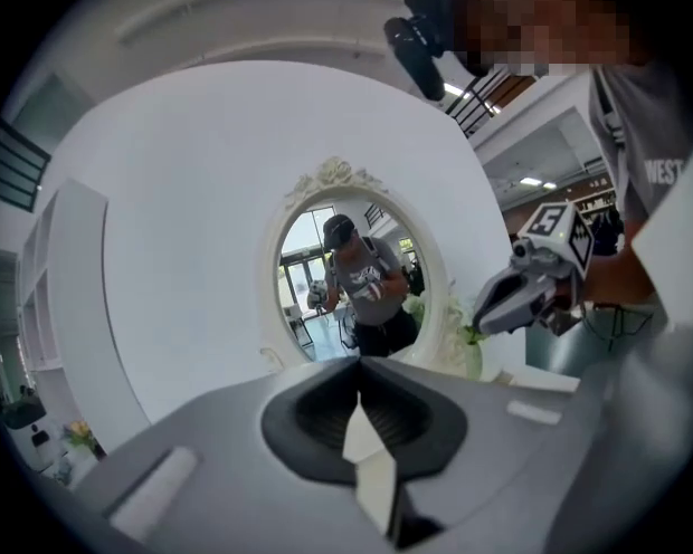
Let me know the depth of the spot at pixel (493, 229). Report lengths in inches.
The distance between the lens and the spot at pixel (493, 229) is 27 in.
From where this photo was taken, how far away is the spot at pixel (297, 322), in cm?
The distance from the camera to the spot at pixel (297, 322) is 46 cm.
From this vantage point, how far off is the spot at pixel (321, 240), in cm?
The range from the camera to the spot at pixel (321, 240) is 50 cm.
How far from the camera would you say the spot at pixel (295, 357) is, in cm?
Along the camera's viewing axis, the spot at pixel (295, 357) is 41 cm out.
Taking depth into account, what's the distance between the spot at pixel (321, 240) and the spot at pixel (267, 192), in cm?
The distance from the spot at pixel (321, 240) to the spot at pixel (267, 192) is 21 cm.
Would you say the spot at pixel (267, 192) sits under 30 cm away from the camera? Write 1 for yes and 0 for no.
0
